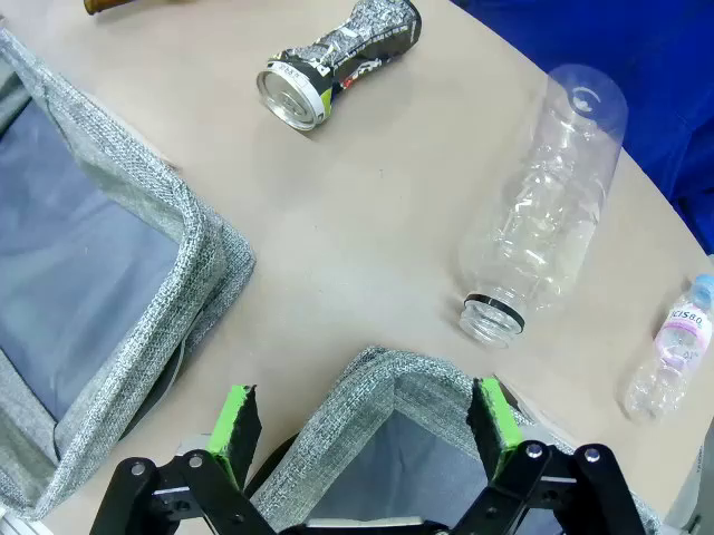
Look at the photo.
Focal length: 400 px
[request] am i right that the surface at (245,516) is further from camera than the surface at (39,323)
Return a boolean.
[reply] False
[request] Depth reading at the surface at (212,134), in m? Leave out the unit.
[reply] 0.270
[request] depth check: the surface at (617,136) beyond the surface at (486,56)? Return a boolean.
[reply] False
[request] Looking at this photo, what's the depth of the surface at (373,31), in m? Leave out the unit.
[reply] 0.252
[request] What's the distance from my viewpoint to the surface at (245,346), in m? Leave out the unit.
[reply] 0.252
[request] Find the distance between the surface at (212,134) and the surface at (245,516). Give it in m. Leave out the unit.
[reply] 0.263
